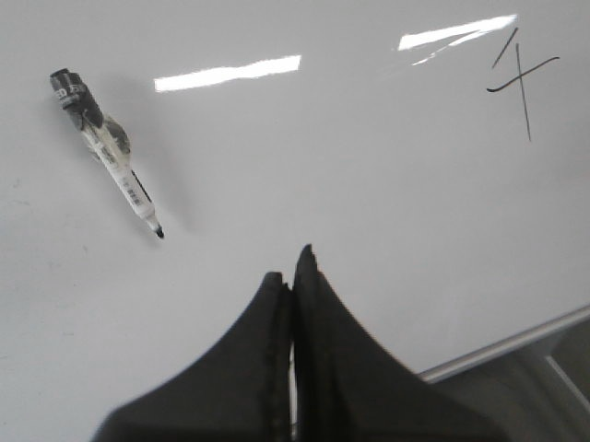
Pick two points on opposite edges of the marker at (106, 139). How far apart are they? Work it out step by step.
Actual span ≈ 12.0 cm
Endpoints: (61, 69), (155, 215)
Apparent span = √((155 - 61)² + (215 - 69)²) = 174 px
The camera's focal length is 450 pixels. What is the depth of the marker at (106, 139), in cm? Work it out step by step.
Depth = focal length · actual span / apparent span = 450 · 12.0 / 174 = 31.0 cm
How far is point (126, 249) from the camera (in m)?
0.37
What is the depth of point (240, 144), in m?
0.38
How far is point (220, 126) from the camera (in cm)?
37.1
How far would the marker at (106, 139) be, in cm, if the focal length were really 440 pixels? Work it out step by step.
Depth = focal length · actual span / apparent span = 440 · 12.0 / 174 = 30.3 cm
